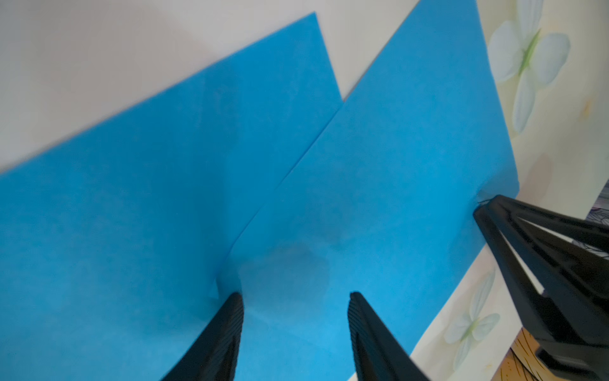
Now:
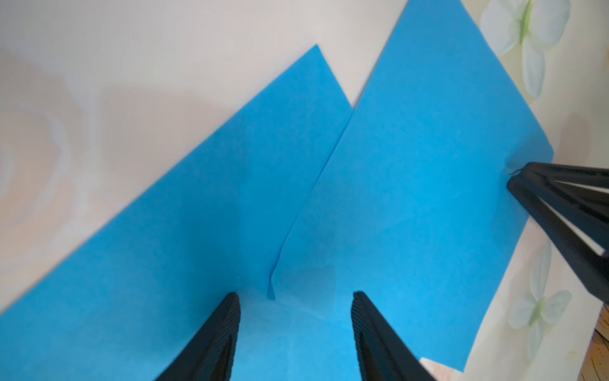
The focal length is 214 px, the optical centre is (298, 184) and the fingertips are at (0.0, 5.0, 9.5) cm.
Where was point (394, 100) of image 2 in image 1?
[387, 103]
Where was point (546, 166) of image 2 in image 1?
[512, 201]
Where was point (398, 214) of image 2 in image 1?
[366, 222]
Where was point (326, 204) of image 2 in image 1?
[295, 201]
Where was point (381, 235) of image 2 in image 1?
[345, 243]
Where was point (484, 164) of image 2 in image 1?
[458, 187]
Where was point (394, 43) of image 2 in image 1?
[399, 38]
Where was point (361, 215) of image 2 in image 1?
[327, 216]
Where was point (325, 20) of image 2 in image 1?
out of view
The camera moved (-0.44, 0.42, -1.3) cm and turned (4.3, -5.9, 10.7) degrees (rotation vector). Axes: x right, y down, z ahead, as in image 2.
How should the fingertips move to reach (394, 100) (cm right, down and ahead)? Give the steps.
Same point in image 1: (387, 103)
Lens distortion: small
With the camera's turn undone = (387, 103) rotated by (-4.3, 5.9, -10.7) degrees = (395, 100)
Parallax in x = 395 - 394 = 1 px, too small to triangulate
Depth ≈ 11.4 cm
Right of the camera ≈ 5.1 cm
Down from the camera ≈ -4.2 cm
Offset = (right, down, depth) - fingertips = (5.1, -4.2, 11.4) - (0.0, 5.0, 9.5) = (5.1, -9.2, 1.9) cm
Is that point where the fingertips would close? no
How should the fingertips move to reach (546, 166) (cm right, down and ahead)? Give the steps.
Same point in image 1: (512, 201)
Lens distortion: small
With the camera's turn undone = (512, 201) rotated by (-4.3, 5.9, -10.7) degrees = (563, 173)
Parallax in x = 563 - 546 = 17 px
Pixels from centre = 563 - 298 = 265 px
Depth = (focal length · move right - pixels from centre · move ahead) / parallax = (214 · (-0.44) - 265 · (-1.3)) / 17 = (-94.16 - (-344.5)) / 17 = 250.34 / 17 = 14.7 cm
Right of the camera = (x - centre x) · depth / focal length = (546 - 298) · 14.7 / 214 = 17.0 cm
Down from the camera = (y - centre y) · depth / focal length = (166 - 184) · 14.7 / 214 = -1.2 cm
Offset = (right, down, depth) - fingertips = (17.0, -1.2, 14.7) - (0.0, 5.0, 9.5) = (17.0, -6.2, 5.2) cm
Is that point where the fingertips would close? no
